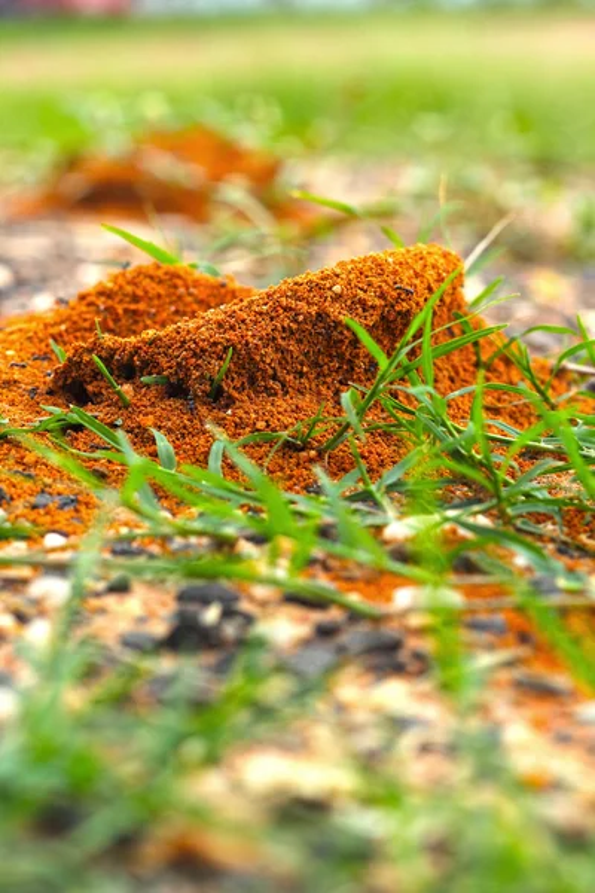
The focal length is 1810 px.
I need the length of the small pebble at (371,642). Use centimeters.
1.2 cm

